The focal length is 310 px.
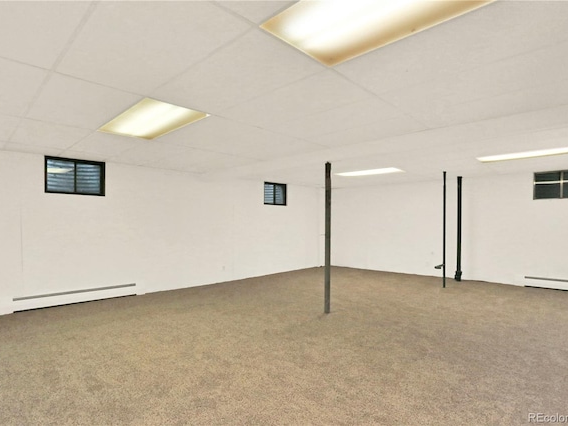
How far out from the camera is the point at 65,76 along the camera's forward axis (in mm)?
2229

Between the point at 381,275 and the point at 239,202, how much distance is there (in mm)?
4159

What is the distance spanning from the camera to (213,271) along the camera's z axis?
720 centimetres

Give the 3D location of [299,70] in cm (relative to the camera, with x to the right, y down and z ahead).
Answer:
(11, -100, 222)

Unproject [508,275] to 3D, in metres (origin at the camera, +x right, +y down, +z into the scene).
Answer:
(5.02, 1.40, 7.23)

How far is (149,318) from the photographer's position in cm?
447

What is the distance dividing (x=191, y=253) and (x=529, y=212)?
7401mm

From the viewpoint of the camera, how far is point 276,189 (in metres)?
8.95

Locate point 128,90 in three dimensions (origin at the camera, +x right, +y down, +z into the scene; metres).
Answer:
(-1.26, -0.99, 2.50)

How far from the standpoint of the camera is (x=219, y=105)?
2.85 meters

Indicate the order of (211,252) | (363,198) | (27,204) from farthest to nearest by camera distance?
(363,198) → (211,252) → (27,204)

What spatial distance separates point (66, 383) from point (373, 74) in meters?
3.57

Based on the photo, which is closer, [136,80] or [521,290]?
[136,80]

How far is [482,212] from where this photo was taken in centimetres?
757

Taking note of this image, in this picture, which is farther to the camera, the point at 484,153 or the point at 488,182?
the point at 488,182

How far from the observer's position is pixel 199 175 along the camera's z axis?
22.7 ft

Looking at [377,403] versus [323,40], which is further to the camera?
[377,403]

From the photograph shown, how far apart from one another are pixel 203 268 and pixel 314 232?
4076 mm

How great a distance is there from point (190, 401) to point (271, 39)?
2645 mm

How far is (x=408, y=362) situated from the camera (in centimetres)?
319

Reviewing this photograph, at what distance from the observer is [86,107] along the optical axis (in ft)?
9.35

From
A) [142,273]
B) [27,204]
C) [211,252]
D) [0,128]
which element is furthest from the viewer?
[211,252]

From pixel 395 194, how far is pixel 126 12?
840 centimetres
